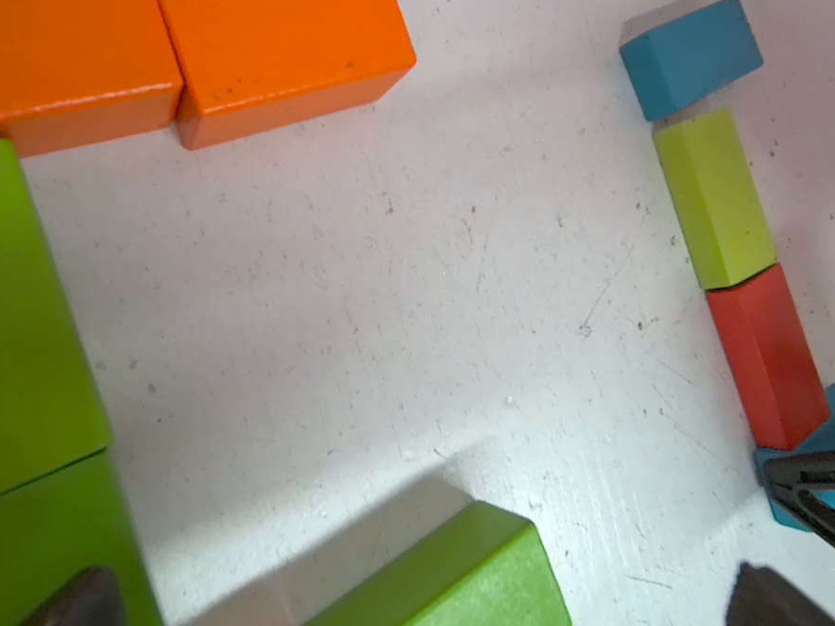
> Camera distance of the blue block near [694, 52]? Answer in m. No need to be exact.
0.23 meters.
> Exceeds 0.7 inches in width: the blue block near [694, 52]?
Yes.
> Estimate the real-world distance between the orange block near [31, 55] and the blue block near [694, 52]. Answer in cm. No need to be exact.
21 centimeters.
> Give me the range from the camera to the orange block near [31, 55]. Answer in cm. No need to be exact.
12 centimeters.
